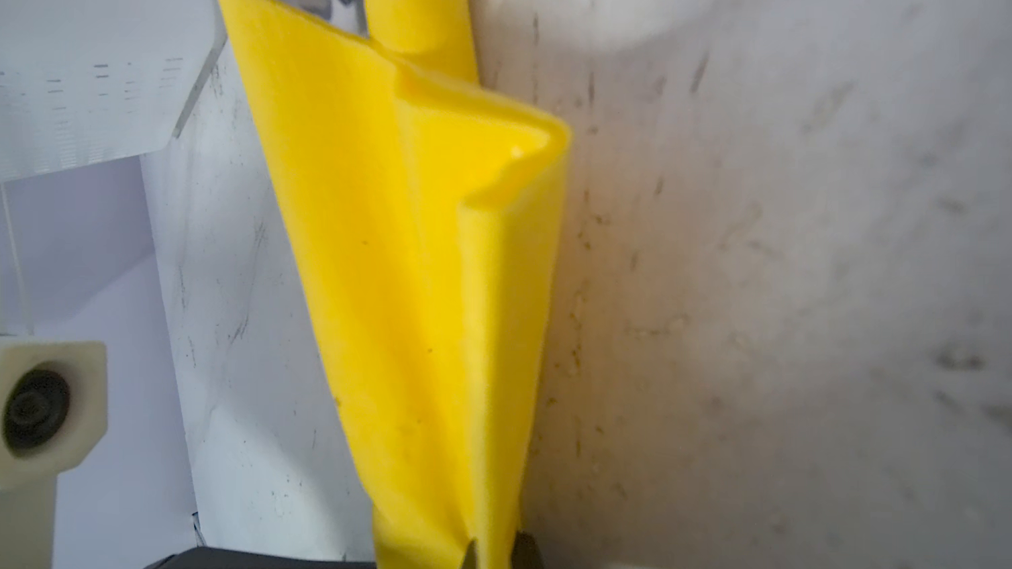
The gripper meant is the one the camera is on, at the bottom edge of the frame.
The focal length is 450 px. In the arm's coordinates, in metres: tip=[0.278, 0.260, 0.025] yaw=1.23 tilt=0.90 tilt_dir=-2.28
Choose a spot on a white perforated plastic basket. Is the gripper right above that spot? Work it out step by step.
White perforated plastic basket: pixel (42, 32)
Spot straight below the gripper: (522, 539)
Offset right in the image ≈ -0.182 m
Offset up in the image ≈ 0.127 m
Image right, in the arm's axes = (cos(yaw), sin(yaw)) = (cos(1.23), sin(1.23)) = (0.334, 0.942)
Image up, in the arm's axes = (-sin(yaw), cos(yaw)) = (-0.942, 0.334)
Move = offset right · image right + offset up · image up = -0.182 · (0.334, 0.942) + 0.127 · (-0.942, 0.334) = (-0.180, -0.129) m
New position = tip + move = (0.278, 0.260) + (-0.180, -0.129) = (0.098, 0.131) m
Length of the move = √((-0.180)² + (-0.129)²) = 0.221 m
Lined up (within 0.02 m)? 0.221 ≥ 0.02, so no
